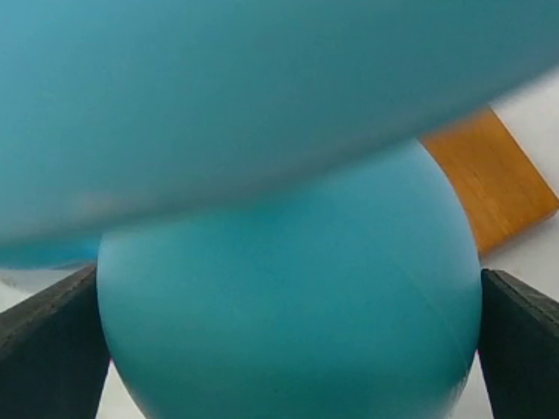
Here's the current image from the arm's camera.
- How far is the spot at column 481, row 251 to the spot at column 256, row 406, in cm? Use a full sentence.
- The direct distance between the spot at column 481, row 251 and the spot at column 256, row 406 works out to 24.7 cm.
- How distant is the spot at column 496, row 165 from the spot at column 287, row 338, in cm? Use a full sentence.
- The real-world distance between the spot at column 287, row 338 and the spot at column 496, row 165 is approximately 26.7 cm.
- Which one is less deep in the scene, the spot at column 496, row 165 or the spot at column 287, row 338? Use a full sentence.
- Of the spot at column 496, row 165 and the spot at column 287, row 338, the one in front from the camera's view is the spot at column 287, row 338.
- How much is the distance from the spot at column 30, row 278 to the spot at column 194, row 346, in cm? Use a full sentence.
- As the crow flies, the spot at column 30, row 278 to the spot at column 194, row 346 is 30.5 cm.
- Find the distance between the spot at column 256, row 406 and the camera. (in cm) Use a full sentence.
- From the lens, the spot at column 256, row 406 is about 12.0 cm away.
